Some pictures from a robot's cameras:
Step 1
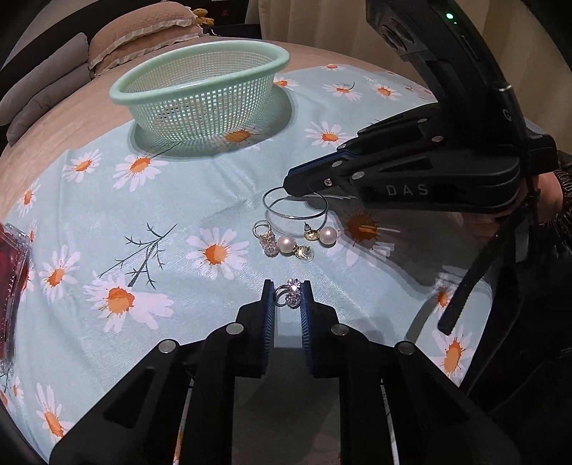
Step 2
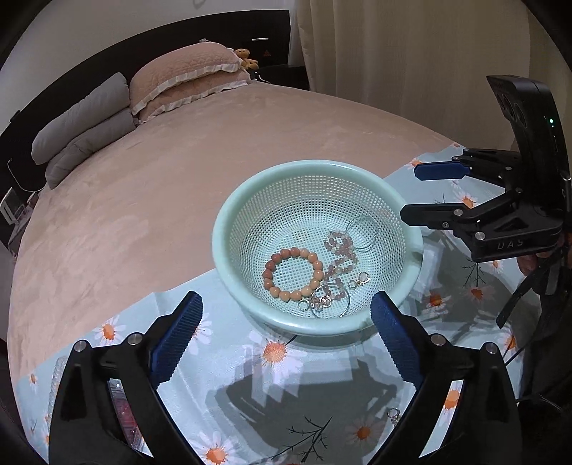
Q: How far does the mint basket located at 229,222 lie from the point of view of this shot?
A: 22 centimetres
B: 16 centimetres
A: A
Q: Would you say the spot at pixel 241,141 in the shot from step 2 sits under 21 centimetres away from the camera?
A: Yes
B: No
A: B
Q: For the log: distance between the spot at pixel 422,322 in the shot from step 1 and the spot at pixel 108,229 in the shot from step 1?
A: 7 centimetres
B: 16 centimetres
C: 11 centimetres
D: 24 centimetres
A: D
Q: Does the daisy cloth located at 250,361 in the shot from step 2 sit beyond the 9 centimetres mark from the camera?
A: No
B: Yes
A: B
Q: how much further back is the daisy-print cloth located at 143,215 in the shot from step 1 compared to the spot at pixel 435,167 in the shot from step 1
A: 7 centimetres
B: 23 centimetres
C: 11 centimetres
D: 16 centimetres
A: A
